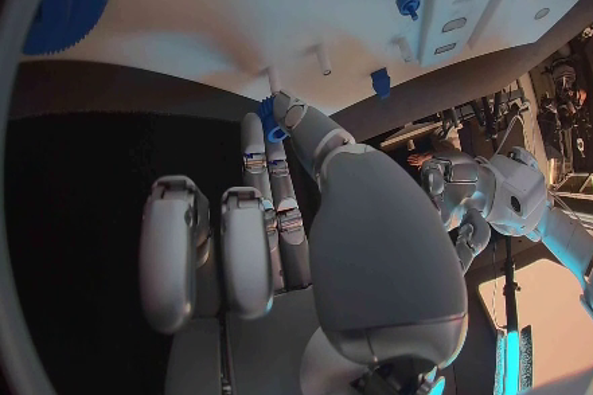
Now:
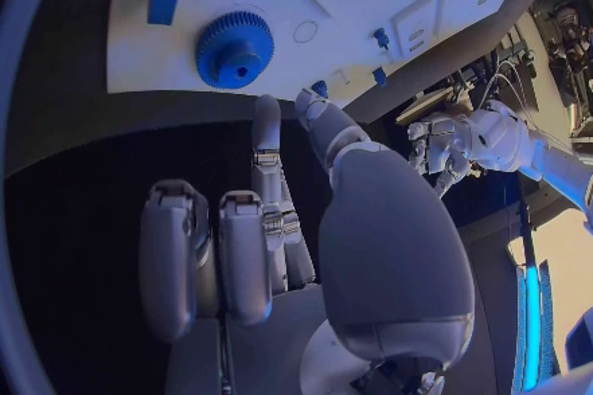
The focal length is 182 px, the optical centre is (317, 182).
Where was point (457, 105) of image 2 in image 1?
[445, 141]
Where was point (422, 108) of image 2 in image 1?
[409, 137]
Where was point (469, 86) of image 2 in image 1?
[459, 125]
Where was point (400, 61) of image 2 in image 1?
[414, 66]
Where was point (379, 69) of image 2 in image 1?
[383, 70]
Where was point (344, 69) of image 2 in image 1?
[326, 48]
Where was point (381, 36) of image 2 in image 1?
out of view
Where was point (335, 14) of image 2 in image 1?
out of view
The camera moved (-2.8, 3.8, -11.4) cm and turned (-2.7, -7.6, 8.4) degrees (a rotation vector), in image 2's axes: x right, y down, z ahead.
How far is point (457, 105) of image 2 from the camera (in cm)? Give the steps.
Match in image 1: (445, 141)
Lens distortion: too large to triangulate
Depth by eye ≈ 128.3 cm
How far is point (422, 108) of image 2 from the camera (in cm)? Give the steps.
Match in image 1: (409, 137)
Lens distortion: too large to triangulate
Depth by eye ≈ 151.7 cm
